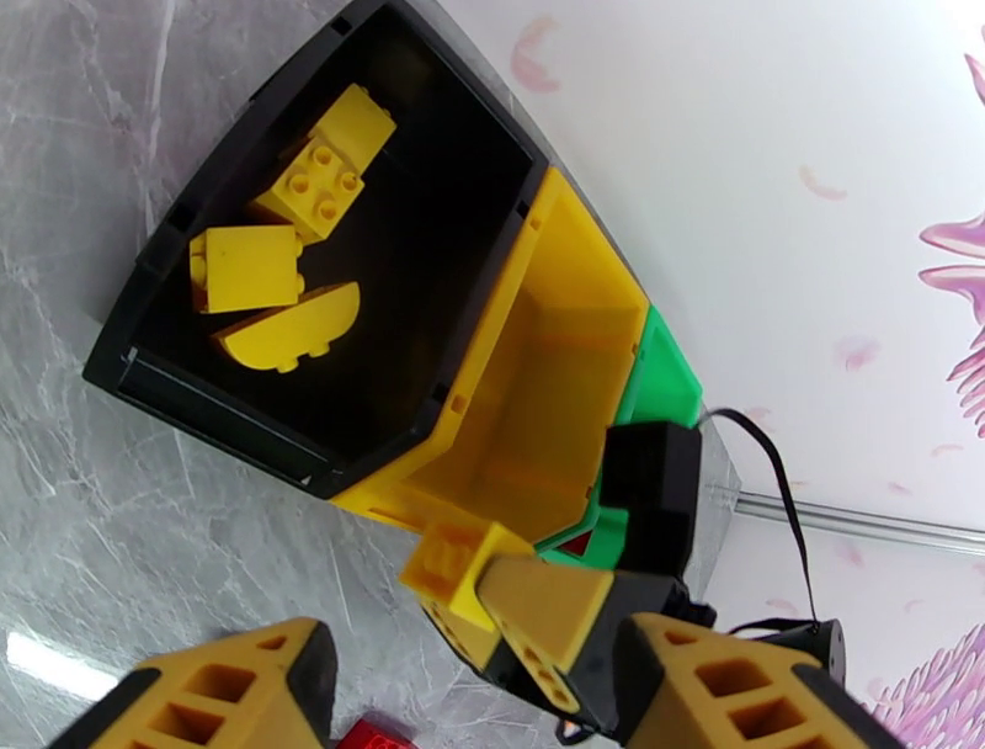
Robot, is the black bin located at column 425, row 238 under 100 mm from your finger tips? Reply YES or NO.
NO

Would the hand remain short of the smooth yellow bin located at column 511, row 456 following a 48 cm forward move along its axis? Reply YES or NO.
NO

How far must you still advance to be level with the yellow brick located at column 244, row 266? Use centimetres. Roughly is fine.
12 cm

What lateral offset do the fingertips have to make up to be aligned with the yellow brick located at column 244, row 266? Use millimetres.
90 mm left

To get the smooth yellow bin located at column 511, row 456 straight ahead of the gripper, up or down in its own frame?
down

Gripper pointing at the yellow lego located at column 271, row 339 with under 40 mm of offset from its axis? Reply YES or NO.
NO

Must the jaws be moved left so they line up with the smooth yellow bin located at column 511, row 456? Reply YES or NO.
NO

